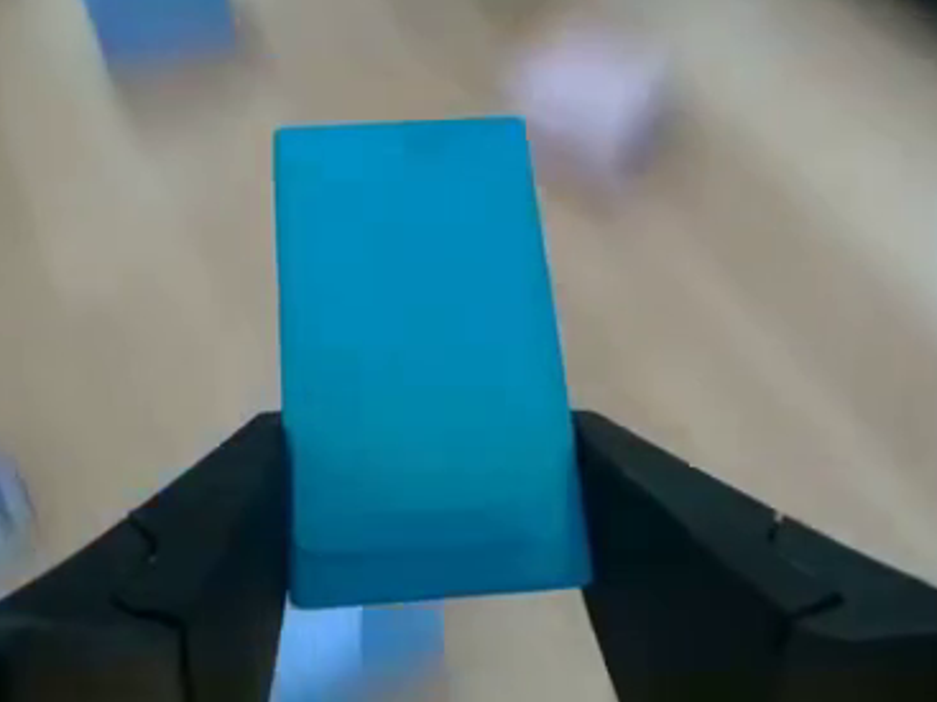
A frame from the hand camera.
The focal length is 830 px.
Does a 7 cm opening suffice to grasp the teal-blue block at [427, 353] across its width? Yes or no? yes
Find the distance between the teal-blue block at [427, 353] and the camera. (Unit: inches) The distance between the lens and the teal-blue block at [427, 353] is 3.9 in.
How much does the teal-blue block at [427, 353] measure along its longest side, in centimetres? The span of the teal-blue block at [427, 353] along its longest direction is 6.0 cm.
